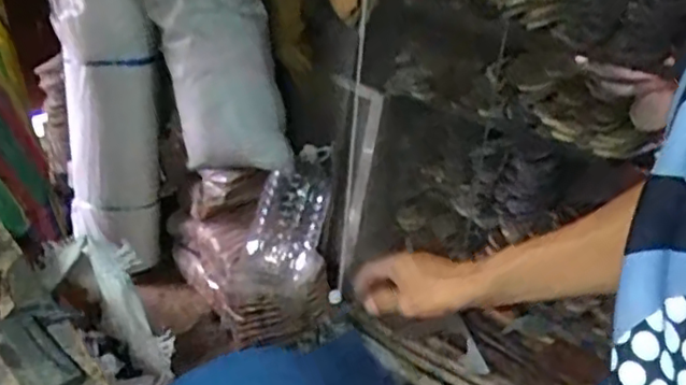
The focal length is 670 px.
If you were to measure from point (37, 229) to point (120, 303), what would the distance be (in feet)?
0.629

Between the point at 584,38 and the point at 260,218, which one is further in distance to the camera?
the point at 260,218

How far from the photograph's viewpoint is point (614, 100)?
4.959ft

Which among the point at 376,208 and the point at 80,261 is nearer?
the point at 80,261

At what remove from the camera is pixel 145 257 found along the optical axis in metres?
2.253

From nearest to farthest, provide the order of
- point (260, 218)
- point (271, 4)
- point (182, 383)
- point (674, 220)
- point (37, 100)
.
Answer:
point (674, 220), point (182, 383), point (260, 218), point (271, 4), point (37, 100)

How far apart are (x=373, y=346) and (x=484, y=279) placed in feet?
4.107

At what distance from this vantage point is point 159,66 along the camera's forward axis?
222.3 cm

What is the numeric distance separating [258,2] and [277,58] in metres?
0.229

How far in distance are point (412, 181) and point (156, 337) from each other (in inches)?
44.16

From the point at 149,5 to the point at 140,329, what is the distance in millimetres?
1193

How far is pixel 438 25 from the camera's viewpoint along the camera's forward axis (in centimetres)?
161.3

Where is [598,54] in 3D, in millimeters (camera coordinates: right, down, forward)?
(500, -271, 1366)

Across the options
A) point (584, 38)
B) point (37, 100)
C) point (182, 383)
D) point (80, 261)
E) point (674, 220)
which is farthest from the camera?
point (37, 100)

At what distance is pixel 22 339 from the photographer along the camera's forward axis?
724mm

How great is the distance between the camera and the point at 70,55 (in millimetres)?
2029

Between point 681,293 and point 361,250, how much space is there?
5.856ft

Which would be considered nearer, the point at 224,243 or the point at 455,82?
the point at 455,82

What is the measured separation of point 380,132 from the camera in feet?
6.294

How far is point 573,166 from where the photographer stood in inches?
64.75

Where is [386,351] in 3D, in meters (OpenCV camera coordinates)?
(0.116, 0.425, 1.801)

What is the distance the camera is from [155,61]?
2215 mm

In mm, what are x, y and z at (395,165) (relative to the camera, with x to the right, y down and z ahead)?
(154, -81, 2026)
